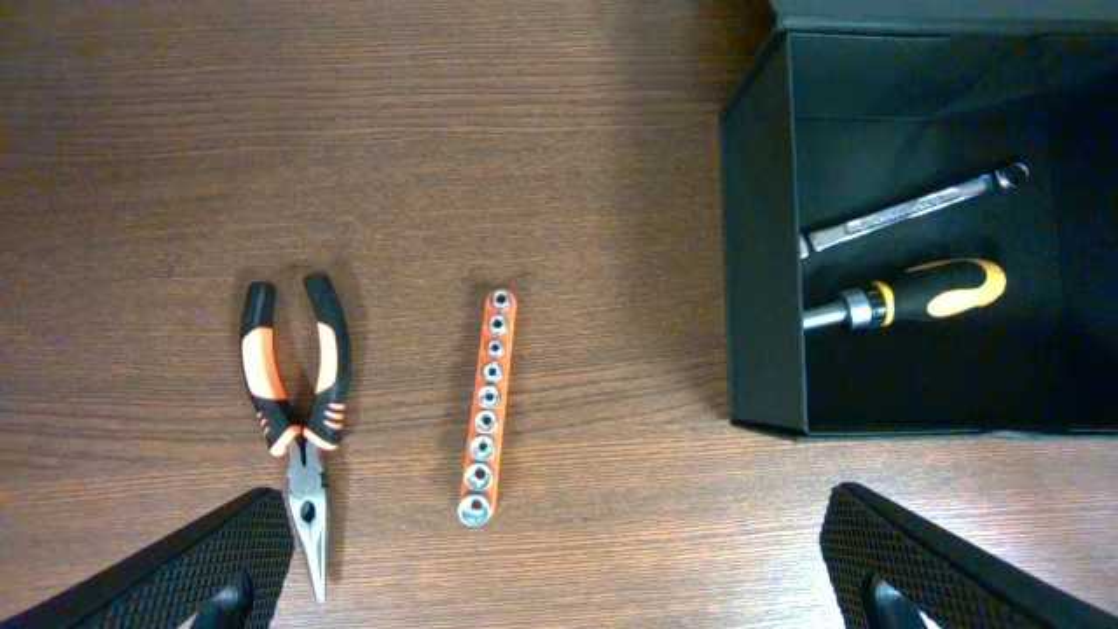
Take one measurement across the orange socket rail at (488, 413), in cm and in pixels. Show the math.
Real size ≈ 12.0 cm
Edge pixels: (475, 527), (503, 289)
Apparent size = sqrt((503 - 475)^2 + (527 - 289)^2) = 240 px
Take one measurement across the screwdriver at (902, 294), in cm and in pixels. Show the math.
Real size ≈ 2.3 cm
Edge pixels: (898, 278), (909, 320)
Apparent size = sqrt((909 - 898)^2 + (320 - 278)^2) = 43 px
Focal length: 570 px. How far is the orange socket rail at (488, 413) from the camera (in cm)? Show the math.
Distance = focal length * real size / apparent size = 570 * 12.0 / 240 = 28.5 cm
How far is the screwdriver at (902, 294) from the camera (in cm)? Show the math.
Distance = focal length * real size / apparent size = 570 * 2.3 / 43 = 30.5 cm
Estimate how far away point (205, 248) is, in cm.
31.2
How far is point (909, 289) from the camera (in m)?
0.294
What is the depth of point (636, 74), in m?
0.333
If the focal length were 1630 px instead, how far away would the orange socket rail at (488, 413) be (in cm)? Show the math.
Distance = focal length * real size / apparent size = 1630 * 12.0 / 240 = 81.5 cm
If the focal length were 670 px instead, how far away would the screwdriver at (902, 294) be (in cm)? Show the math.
Distance = focal length * real size / apparent size = 670 * 2.3 / 43 = 35.8 cm
